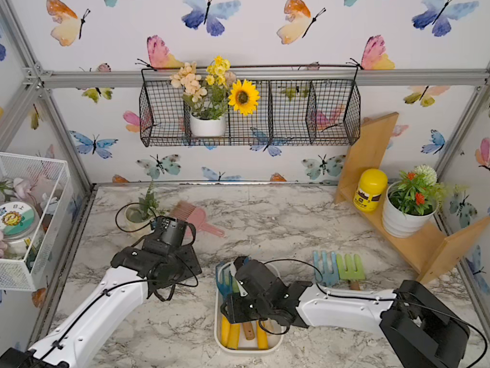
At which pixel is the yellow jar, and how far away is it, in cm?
(373, 181), 99.5 cm
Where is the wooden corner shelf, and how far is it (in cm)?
(425, 255), 95.6 cm
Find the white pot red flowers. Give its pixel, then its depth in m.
(411, 200), 0.885 m
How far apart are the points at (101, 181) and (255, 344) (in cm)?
77.6
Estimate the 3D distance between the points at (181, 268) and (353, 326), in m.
0.344
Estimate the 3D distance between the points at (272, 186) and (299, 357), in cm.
59.1
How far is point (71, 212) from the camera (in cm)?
119.6
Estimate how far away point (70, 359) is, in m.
0.434
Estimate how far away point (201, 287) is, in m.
0.995
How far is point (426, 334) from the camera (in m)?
0.519
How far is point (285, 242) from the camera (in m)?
1.088
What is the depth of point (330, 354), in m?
0.878
